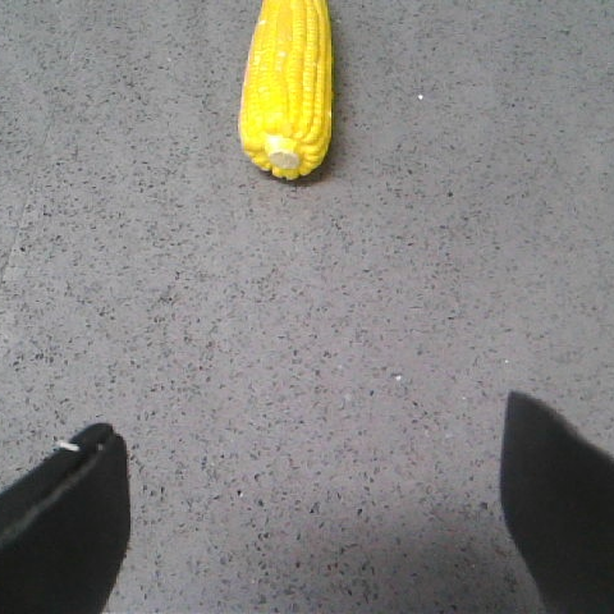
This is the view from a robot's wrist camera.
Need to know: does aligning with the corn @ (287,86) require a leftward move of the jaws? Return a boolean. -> True
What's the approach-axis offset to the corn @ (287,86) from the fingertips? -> Still 26 centimetres.
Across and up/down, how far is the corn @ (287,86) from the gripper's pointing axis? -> Shift 2 centimetres left and 6 centimetres up.
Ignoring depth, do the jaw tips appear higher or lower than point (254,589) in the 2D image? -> In the 2D image, the jaw tips appear higher than point (254,589).
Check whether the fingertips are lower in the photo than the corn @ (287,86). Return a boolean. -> True.
